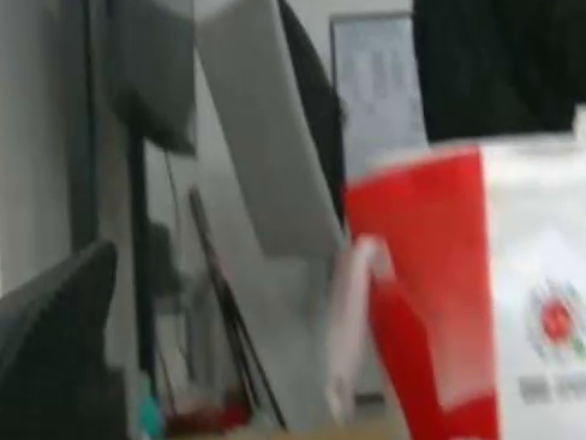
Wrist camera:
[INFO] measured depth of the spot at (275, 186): 2.076 metres
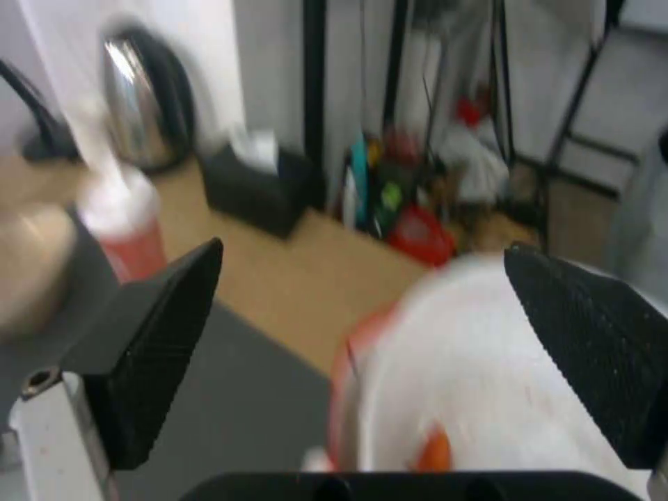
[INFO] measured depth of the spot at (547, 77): 2.562 metres
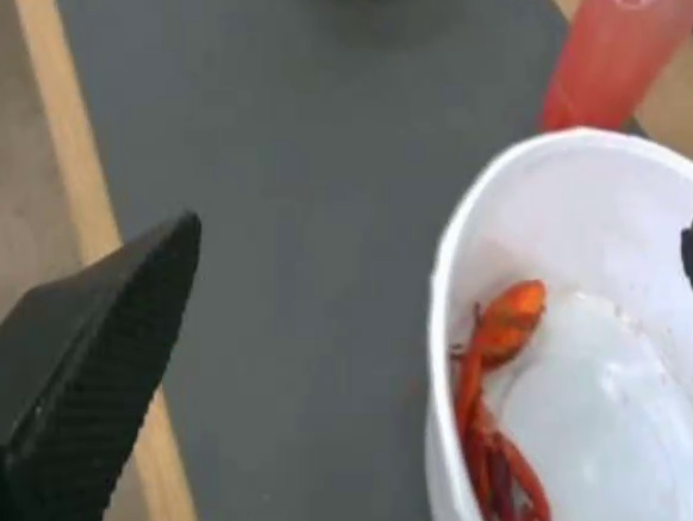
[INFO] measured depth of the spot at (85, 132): 0.356 metres
